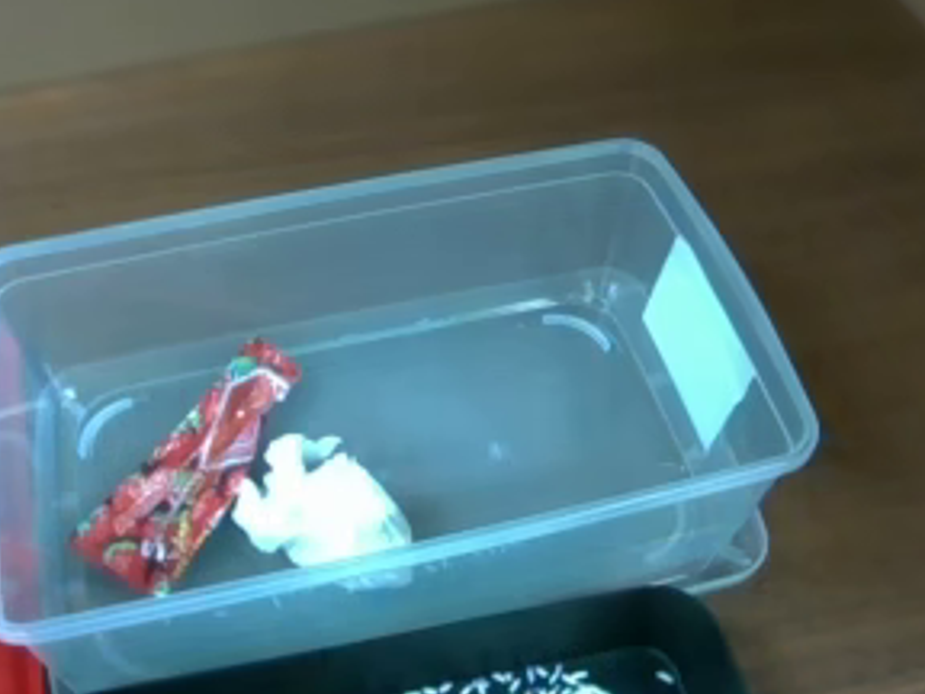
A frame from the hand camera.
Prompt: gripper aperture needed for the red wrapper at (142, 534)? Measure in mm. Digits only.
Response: 43

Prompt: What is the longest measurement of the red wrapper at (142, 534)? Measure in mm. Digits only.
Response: 128

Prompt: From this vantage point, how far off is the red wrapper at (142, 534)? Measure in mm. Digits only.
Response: 457

